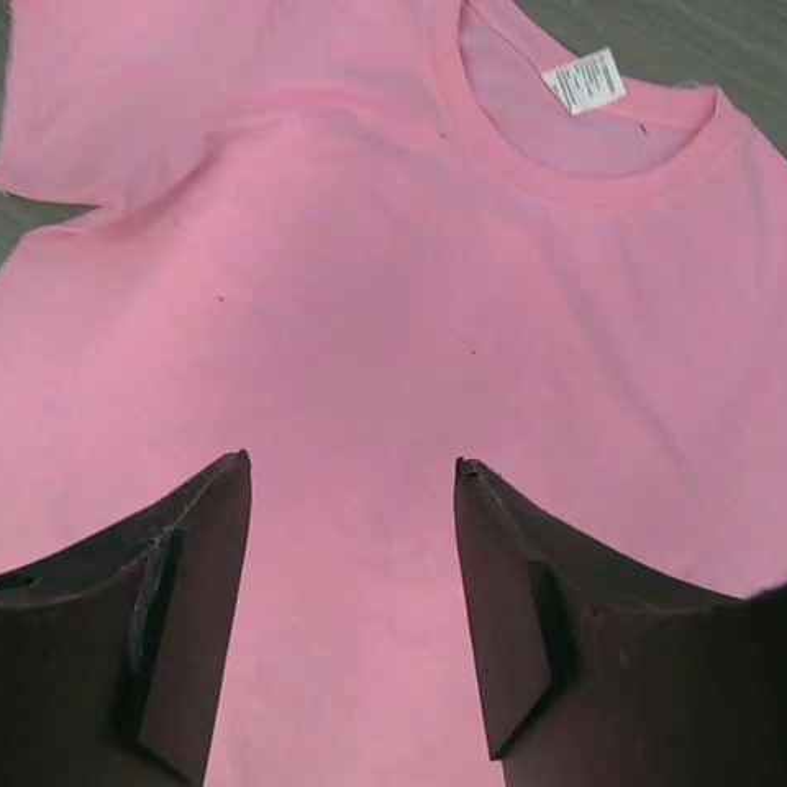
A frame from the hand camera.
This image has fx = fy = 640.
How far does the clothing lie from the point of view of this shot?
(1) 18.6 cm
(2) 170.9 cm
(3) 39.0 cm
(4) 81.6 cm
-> 3
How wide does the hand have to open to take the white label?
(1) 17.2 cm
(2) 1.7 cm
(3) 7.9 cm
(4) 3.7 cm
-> 4
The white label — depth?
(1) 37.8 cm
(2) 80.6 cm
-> 1
